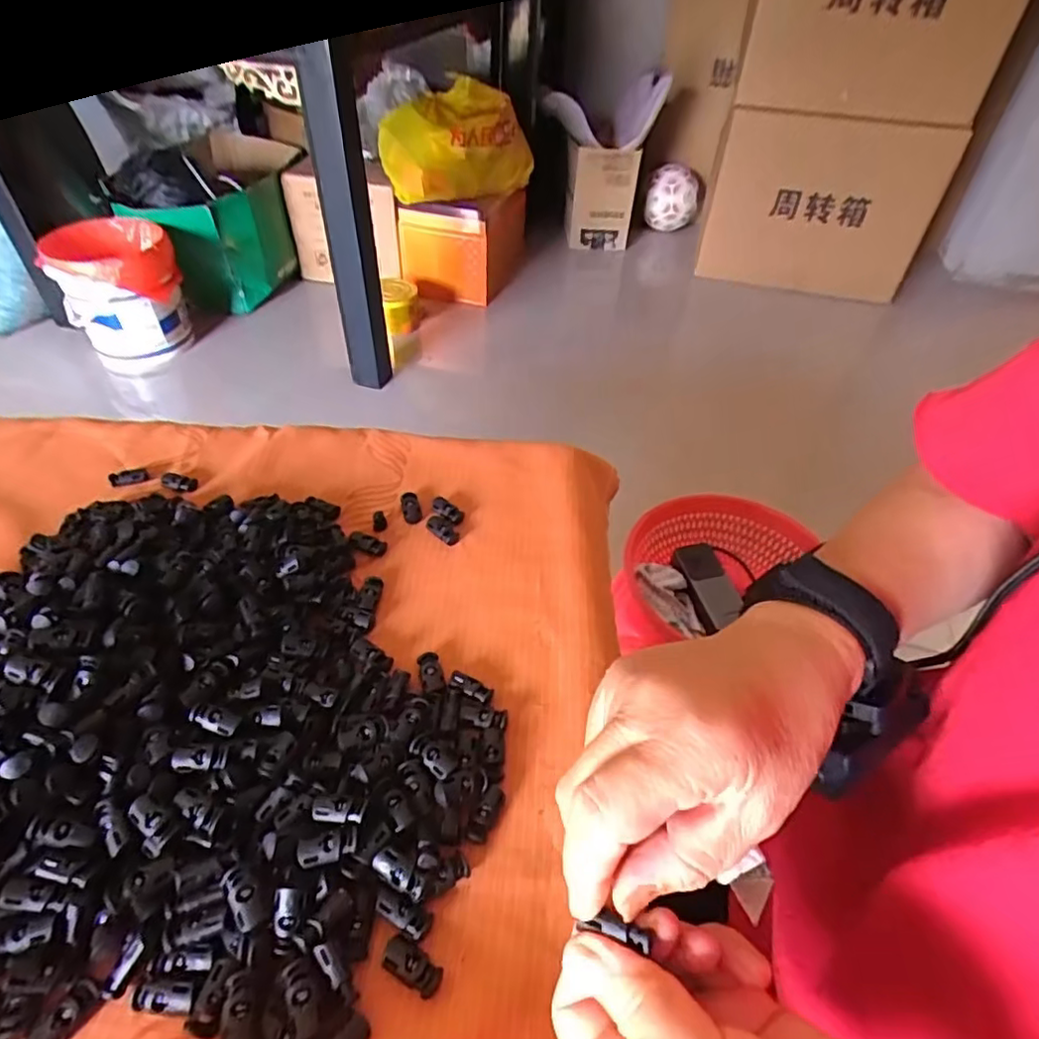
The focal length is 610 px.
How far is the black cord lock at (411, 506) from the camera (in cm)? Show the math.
Edges: (405, 492), (416, 524)
Actual size ≈ 2.6 cm
Apparent size = √((416 − 405)² + (524 − 492)²) = 34 px
Distance = focal length × actual size ÷ apparent size = 610 × 2.6 ÷ 34 = 46.6 cm
